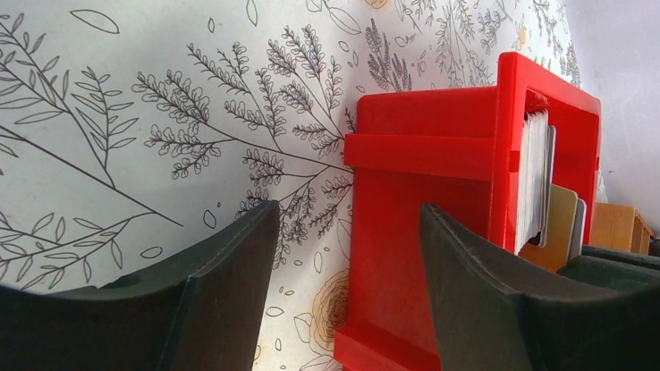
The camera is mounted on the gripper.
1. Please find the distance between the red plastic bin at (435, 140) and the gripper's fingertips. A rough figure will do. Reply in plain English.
The red plastic bin is 42 millimetres away.
